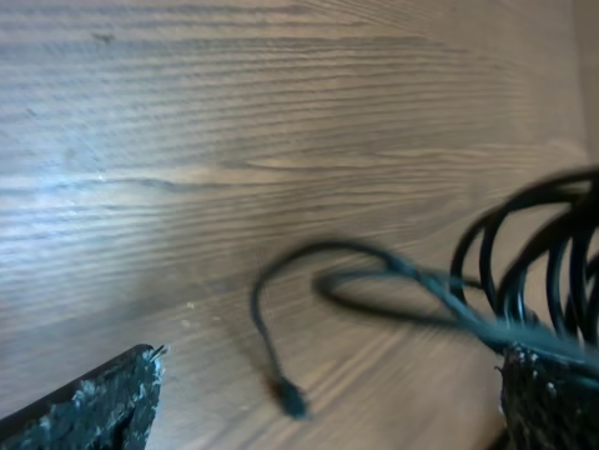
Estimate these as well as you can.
Let me know whether the spot at pixel (235, 71) is farther from the camera than 500 millimeters. Format: JSON
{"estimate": false}
whether the spot at pixel (256, 189) is farther from the viewer than the spot at pixel (514, 18)
Format: JSON
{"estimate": false}
If you measured straight from the spot at pixel (255, 53) to the spot at pixel (225, 371) with a ruler, what would you get (mm)? Format: JSON
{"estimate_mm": 218}
Which one is more in the foreground, the spot at pixel (255, 53) or the spot at pixel (21, 144)? Format: JSON
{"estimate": "spot at pixel (21, 144)"}
The spot at pixel (225, 371) and the spot at pixel (124, 331): which of them is farther from the lens? Format: JSON
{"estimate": "spot at pixel (225, 371)"}
What's the distance between the spot at pixel (235, 71) and the spot at pixel (256, 189) (mm)? Format: JSON
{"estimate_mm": 81}
